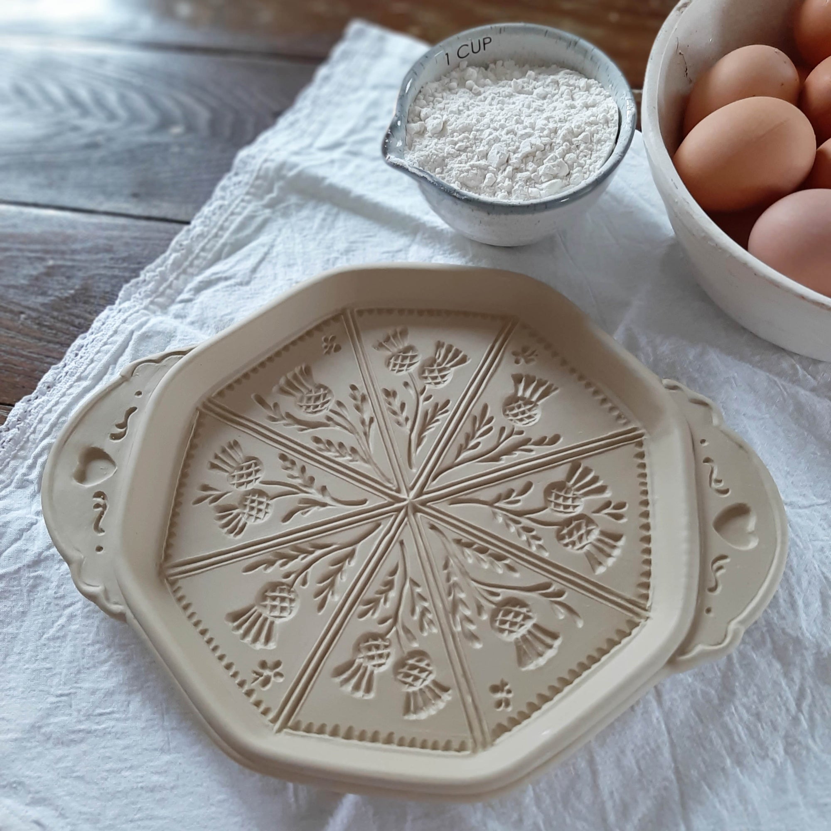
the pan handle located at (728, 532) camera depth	51 cm
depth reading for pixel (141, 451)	52 cm
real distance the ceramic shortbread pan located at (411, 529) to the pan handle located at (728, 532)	13 cm
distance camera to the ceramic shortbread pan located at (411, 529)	52 cm
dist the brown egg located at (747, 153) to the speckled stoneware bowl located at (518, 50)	13 cm
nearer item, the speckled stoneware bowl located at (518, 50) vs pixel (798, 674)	Pixel (798, 674)
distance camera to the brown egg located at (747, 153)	52 cm
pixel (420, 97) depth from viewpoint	57 cm
